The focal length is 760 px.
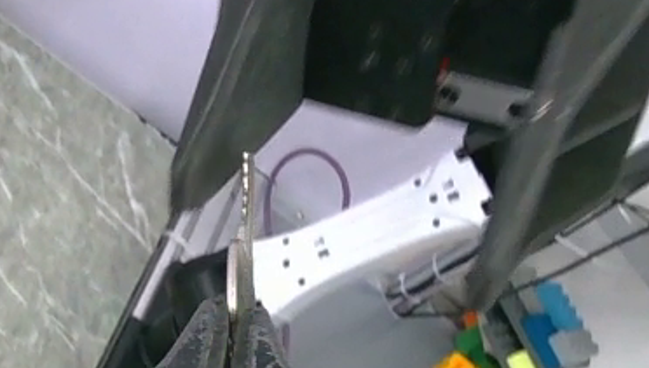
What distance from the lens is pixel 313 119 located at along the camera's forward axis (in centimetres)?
85.3

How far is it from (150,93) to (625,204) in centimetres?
52.3

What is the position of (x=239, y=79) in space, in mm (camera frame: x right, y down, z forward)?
(-19, -23, 166)

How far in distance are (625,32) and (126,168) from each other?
0.671 m

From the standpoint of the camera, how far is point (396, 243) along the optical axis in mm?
547

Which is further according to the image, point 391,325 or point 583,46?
point 391,325

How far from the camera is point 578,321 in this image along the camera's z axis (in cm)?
87.5

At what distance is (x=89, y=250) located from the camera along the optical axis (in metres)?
0.689

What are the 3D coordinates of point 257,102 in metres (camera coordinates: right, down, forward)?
(-0.016, -0.019, 0.182)

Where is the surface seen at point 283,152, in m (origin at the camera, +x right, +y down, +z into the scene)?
(-0.050, -0.036, 0.889)

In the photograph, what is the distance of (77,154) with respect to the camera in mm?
743

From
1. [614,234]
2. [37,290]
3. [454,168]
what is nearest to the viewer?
[454,168]

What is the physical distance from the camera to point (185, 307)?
58.0 centimetres

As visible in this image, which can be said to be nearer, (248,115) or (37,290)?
(248,115)

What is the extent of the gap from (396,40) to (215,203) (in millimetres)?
623

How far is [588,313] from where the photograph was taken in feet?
3.818

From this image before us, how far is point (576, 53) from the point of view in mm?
156

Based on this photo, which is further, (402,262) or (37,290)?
(37,290)

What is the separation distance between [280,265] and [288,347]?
0.240 m

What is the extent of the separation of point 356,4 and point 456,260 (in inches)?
27.88

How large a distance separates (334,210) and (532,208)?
0.771m

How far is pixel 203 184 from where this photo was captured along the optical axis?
0.543 ft

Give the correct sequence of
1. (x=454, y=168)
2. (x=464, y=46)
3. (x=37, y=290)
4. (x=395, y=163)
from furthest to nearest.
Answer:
(x=395, y=163) → (x=37, y=290) → (x=454, y=168) → (x=464, y=46)
